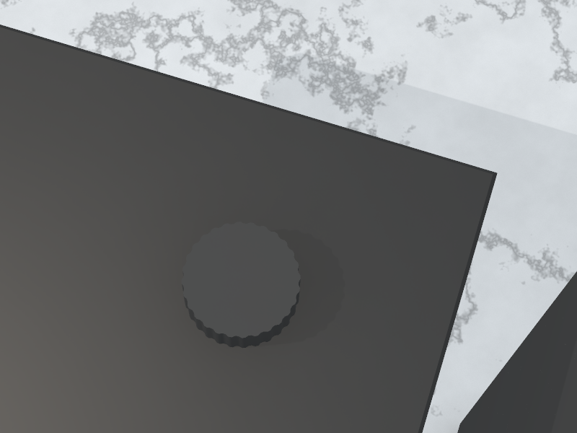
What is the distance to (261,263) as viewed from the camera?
0.799m

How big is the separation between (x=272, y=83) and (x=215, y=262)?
879mm

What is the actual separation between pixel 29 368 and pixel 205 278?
94 millimetres

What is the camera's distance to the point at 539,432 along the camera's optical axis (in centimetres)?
93.7

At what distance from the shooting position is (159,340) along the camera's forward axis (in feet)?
2.669

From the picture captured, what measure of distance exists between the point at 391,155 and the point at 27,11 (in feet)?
2.982

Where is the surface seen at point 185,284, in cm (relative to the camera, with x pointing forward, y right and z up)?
(79.5, -4.7, -3.1)

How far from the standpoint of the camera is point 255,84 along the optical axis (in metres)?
1.664

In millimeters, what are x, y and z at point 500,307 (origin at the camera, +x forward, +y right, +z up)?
(1611, 196, -84)

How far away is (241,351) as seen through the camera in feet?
2.666

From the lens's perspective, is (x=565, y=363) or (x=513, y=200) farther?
(x=513, y=200)

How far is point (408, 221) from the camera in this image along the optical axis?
83.0 centimetres

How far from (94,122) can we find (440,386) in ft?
2.660

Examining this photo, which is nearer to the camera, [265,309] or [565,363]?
[265,309]

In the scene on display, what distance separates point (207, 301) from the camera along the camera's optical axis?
0.794 m

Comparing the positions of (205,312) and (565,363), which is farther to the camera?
(565,363)

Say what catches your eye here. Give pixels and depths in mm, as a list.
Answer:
- cap [241,284]: 796 mm

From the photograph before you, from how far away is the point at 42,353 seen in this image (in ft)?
2.661
